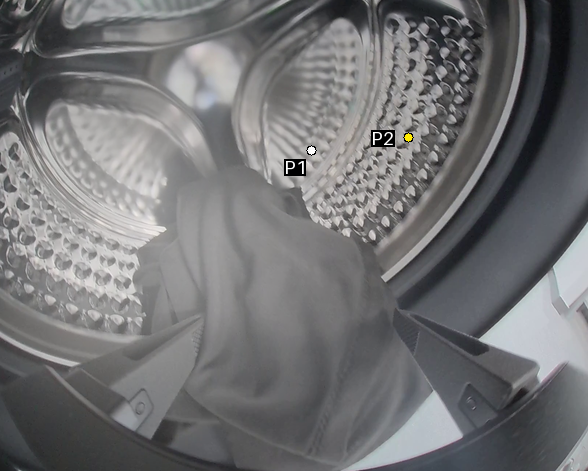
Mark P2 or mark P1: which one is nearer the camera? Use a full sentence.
Mark P2 and mark P1 differ in depth, and the closer of them is mark P2.
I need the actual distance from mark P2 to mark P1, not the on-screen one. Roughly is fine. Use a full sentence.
A straight line from mark P2 to mark P1 would be 16 cm long.
